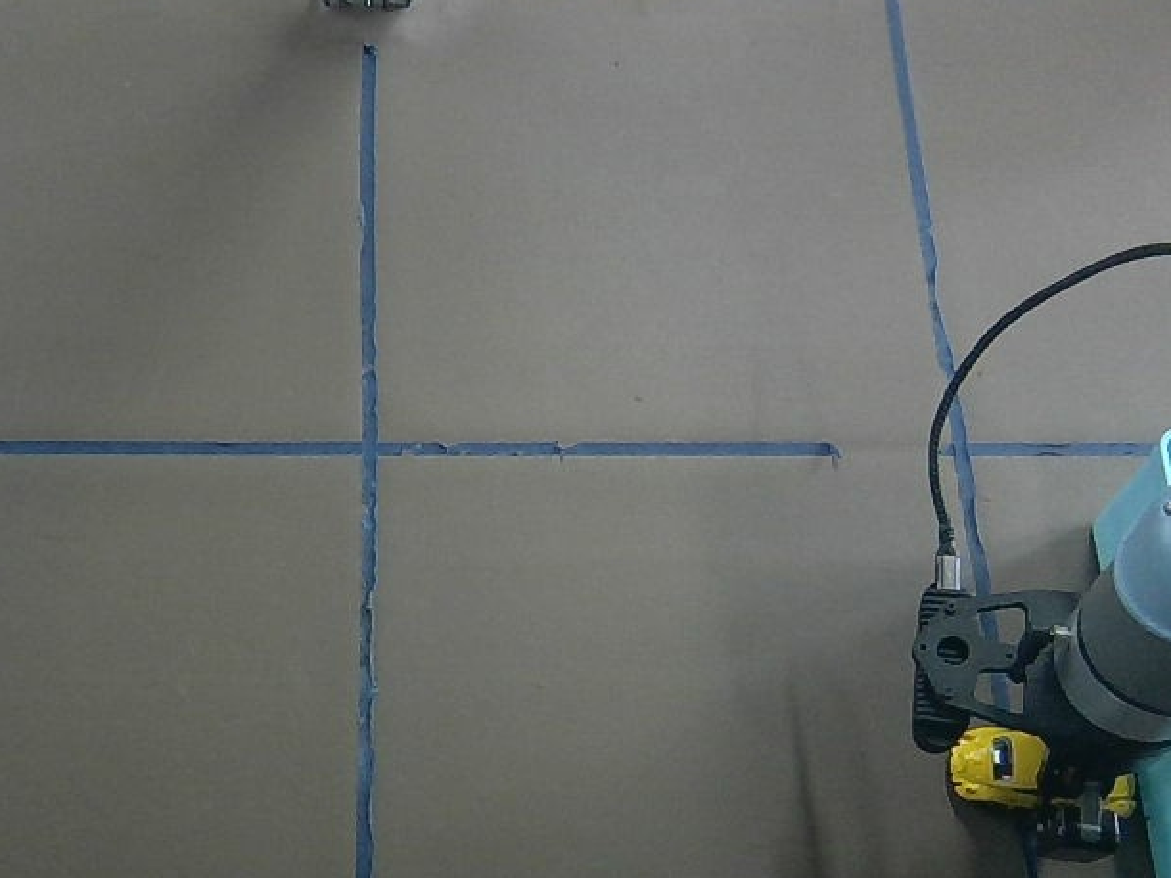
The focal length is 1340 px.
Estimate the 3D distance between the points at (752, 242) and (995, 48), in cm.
26.8
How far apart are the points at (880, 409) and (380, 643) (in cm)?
37.8
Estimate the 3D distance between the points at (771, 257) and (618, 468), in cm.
20.4
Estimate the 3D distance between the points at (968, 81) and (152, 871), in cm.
82.8
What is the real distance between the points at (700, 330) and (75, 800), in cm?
52.4
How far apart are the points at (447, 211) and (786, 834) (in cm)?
49.4
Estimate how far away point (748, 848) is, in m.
0.806
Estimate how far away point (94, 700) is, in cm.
83.6
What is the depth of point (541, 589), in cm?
86.3
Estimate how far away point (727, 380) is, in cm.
92.5
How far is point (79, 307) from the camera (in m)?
0.936
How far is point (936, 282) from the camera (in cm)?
94.5
